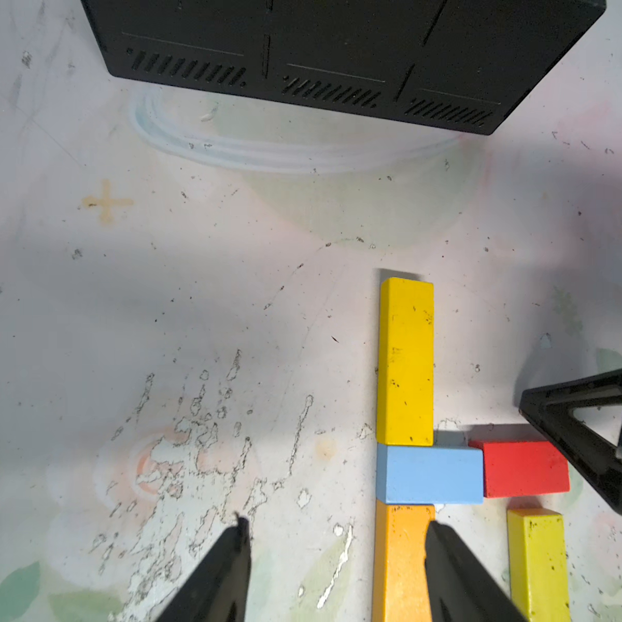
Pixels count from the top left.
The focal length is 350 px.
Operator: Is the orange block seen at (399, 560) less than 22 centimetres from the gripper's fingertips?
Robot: yes
